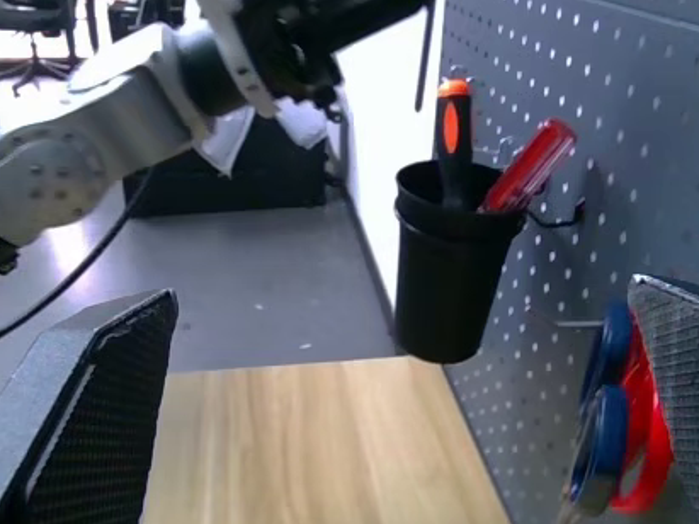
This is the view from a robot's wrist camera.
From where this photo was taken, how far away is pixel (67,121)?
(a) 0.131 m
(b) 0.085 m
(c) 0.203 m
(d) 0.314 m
(d) 0.314 m
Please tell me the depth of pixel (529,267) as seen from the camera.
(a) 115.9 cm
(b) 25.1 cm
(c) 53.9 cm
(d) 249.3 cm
(c) 53.9 cm
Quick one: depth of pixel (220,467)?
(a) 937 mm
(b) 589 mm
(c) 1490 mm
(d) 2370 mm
(b) 589 mm
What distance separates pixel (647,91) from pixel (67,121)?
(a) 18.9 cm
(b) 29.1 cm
(b) 29.1 cm
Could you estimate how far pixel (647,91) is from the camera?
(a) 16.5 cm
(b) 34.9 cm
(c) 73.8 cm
(b) 34.9 cm
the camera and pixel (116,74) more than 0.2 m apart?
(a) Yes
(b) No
(a) Yes
